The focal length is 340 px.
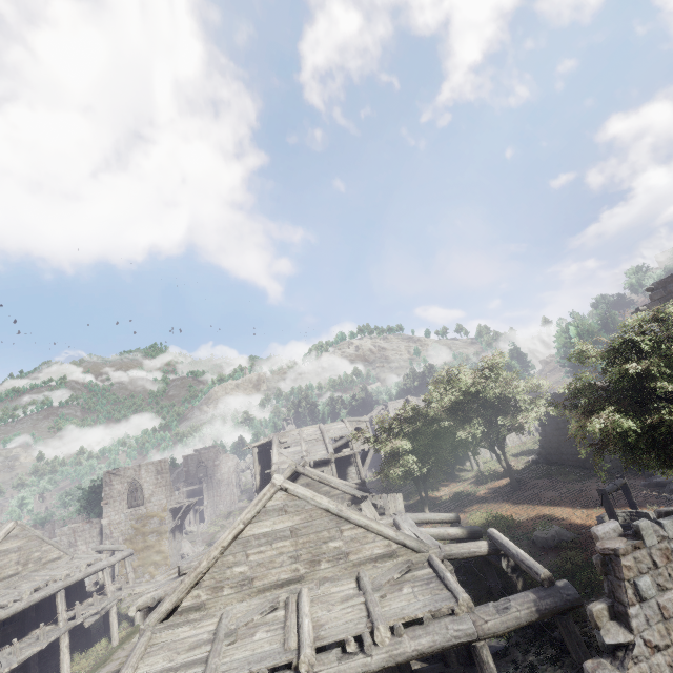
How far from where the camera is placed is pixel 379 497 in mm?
18422

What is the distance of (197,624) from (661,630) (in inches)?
440

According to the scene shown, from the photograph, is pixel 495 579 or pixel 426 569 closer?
pixel 426 569

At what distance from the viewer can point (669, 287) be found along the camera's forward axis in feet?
51.2

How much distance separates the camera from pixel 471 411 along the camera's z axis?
21.6 meters

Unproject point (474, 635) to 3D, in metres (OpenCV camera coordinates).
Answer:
(3.38, 7.31, 8.23)

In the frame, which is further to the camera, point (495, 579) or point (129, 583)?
point (129, 583)

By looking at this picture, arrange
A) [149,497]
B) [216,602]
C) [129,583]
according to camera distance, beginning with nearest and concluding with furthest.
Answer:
[216,602], [129,583], [149,497]

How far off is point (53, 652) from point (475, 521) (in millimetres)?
26324

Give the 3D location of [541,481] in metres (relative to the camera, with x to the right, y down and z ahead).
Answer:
(12.73, 9.00, 20.94)

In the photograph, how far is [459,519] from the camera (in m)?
15.3

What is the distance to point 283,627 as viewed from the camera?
886 centimetres

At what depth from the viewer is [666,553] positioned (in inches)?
292

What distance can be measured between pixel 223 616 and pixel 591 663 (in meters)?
8.95

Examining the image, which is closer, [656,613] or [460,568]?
[656,613]

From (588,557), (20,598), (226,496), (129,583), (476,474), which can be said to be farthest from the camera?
(226,496)

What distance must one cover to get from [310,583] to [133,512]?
3373cm

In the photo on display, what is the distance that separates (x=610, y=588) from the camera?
7426 millimetres

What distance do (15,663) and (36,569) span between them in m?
6.75

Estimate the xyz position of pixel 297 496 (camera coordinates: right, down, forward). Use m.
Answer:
(-1.29, 5.25, 11.02)

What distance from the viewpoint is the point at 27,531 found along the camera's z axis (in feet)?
69.1

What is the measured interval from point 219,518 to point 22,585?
35.9m

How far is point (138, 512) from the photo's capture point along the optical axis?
115 feet
